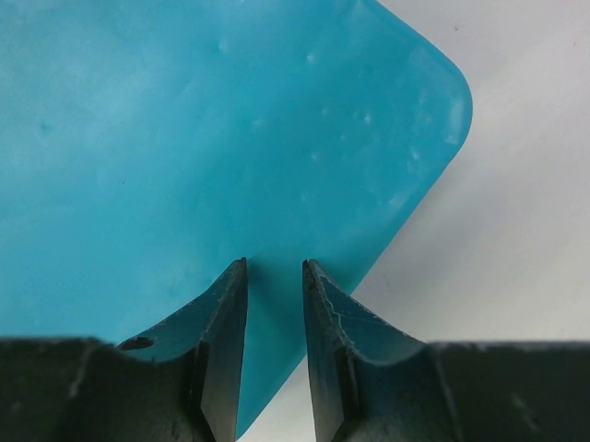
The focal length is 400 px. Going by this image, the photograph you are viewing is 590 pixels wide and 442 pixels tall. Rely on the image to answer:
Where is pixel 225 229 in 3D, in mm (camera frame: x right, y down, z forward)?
(-26, 3, 149)

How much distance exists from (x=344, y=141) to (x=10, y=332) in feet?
0.471

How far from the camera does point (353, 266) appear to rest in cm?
15.4

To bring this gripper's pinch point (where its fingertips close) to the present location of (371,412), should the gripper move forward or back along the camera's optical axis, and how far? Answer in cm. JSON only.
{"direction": "back", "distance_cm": 9.5}

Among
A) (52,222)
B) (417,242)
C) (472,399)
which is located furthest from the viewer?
(417,242)

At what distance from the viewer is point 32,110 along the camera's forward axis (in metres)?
0.139

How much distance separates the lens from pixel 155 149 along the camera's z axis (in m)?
0.145

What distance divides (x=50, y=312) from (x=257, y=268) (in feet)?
0.261

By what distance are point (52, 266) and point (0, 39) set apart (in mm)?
83

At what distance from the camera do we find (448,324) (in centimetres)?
23.1

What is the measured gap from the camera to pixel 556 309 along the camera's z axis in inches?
9.38

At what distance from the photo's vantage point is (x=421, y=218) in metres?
0.223

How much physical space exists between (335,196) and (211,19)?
0.079 m

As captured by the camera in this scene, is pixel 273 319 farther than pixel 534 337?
No

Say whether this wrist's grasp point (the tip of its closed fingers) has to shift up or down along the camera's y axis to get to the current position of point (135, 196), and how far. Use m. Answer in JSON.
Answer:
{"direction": "up", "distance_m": 0.026}

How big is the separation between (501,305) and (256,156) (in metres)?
0.175

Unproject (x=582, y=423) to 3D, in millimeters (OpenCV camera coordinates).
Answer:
(22, 15, 31)

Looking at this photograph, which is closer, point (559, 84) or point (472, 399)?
point (472, 399)

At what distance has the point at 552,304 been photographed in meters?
0.238

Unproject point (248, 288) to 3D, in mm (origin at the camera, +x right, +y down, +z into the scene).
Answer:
(-17, 24, 140)

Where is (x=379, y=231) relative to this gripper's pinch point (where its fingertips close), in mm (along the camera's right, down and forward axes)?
(40, -13, 5)

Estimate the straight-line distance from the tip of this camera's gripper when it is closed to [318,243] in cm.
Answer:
1.9

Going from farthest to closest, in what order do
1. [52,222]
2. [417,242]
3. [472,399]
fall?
[417,242]
[52,222]
[472,399]

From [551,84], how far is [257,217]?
18.9 cm

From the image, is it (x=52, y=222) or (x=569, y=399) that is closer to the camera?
(x=569, y=399)

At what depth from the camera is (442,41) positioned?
21.6cm

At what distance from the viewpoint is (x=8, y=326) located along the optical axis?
0.468ft
